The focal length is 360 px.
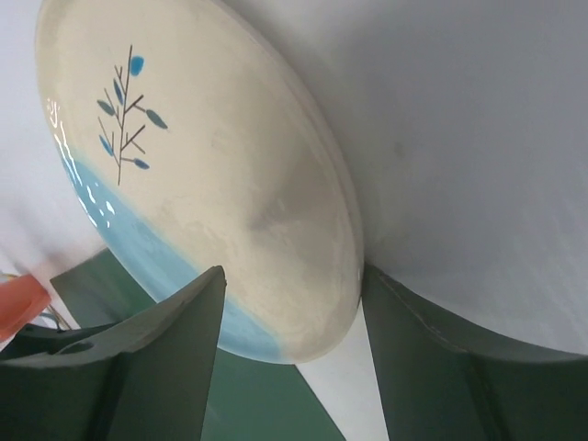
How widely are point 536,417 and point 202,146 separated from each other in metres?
0.164

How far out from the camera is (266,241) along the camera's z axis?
18.3cm

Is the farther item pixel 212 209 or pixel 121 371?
pixel 212 209

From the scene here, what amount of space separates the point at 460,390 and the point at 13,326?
0.659 m

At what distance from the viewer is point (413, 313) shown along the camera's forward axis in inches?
4.12

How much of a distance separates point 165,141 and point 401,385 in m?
0.161

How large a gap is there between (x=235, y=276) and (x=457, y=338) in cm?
14.1

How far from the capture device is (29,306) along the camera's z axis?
553mm

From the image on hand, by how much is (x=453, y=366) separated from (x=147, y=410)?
0.237ft

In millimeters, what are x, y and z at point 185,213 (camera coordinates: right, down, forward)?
(-68, -11, 209)

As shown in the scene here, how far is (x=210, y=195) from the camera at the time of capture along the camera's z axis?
0.190 meters

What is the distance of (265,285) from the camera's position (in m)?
0.199

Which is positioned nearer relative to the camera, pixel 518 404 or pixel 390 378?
pixel 518 404

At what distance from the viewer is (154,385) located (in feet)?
0.289

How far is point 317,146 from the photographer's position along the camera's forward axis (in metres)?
0.144

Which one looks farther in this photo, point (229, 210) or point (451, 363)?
point (229, 210)

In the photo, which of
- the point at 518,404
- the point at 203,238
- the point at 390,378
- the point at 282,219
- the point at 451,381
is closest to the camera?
the point at 518,404

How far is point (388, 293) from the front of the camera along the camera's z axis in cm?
12.7

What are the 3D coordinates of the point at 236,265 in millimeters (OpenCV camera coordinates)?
(-36, 19, 202)

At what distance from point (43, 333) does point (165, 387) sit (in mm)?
405

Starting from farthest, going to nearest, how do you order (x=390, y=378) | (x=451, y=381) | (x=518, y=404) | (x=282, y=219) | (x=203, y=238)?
(x=203, y=238) > (x=282, y=219) > (x=390, y=378) > (x=451, y=381) > (x=518, y=404)

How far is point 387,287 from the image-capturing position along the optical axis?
128 millimetres

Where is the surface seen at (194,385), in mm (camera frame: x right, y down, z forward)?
(-37, 54, 124)
